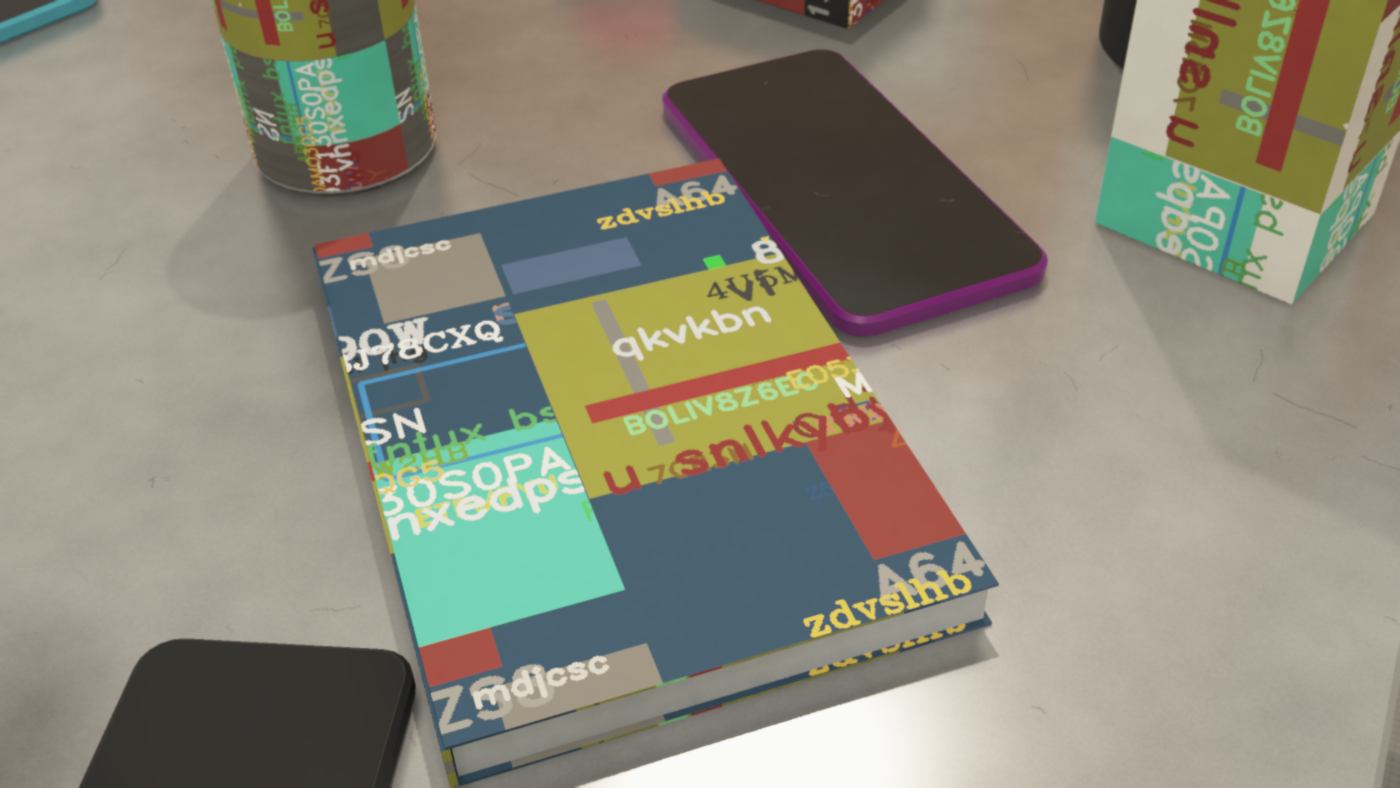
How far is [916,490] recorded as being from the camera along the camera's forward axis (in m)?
0.384

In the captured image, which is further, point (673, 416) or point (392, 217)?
point (392, 217)

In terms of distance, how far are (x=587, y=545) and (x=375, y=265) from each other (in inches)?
5.53

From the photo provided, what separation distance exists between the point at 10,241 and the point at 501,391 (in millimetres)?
207

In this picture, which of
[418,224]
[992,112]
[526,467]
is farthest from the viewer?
[992,112]

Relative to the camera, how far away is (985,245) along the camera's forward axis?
475 mm

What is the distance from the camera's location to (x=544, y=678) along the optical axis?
0.341m

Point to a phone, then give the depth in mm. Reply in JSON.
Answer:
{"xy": [854, 192], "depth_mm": 499}

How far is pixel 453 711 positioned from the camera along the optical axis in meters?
0.335

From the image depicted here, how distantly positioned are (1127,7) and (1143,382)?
191 mm

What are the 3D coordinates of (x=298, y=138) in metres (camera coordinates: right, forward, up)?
(-0.137, 0.499, 0.087)

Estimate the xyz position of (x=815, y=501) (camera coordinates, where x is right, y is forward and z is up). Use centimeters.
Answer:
(3.0, 38.2, -2.8)

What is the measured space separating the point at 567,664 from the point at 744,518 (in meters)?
0.062

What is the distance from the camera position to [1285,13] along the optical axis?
41.3 centimetres

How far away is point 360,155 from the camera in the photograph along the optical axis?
506 mm

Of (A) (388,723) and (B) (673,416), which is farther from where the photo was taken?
(B) (673,416)

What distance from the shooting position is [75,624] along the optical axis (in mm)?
377

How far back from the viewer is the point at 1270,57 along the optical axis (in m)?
0.423
